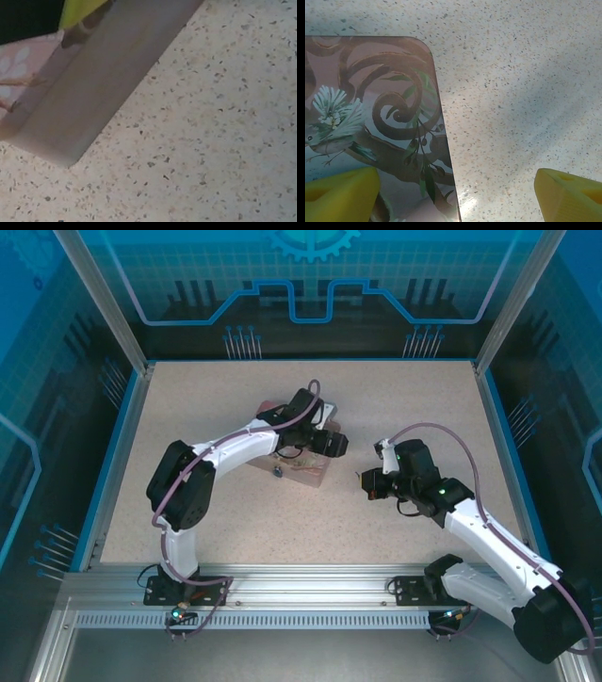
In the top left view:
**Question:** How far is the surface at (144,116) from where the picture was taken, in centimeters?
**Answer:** roughly 25.7 centimeters

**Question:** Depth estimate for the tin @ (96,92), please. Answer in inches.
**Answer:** roughly 9.1 inches

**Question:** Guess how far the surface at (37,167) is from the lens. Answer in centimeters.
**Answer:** roughly 26.8 centimeters

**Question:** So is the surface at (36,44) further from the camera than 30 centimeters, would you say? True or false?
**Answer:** false

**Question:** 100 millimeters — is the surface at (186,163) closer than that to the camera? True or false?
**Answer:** false

